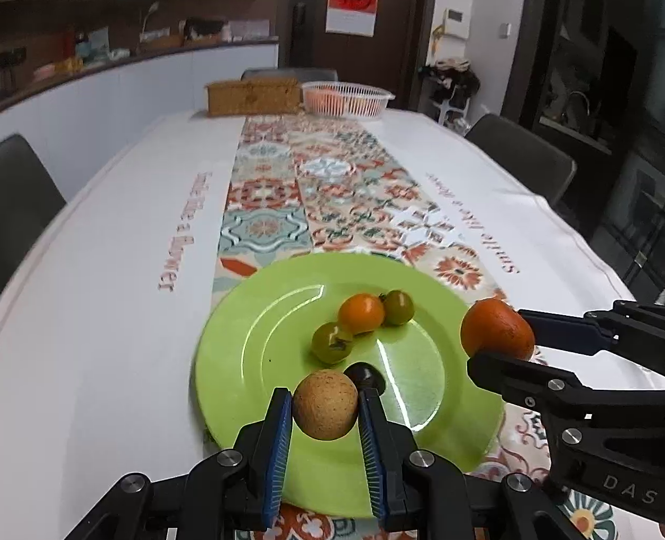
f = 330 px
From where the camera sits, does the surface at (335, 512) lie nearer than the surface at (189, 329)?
yep
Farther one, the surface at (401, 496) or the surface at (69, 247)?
surface at (69, 247)
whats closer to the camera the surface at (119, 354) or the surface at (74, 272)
surface at (119, 354)
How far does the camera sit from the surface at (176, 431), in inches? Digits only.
6.8
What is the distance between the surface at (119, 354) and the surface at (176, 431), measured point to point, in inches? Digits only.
3.5
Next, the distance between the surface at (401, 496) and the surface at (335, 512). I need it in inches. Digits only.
3.8
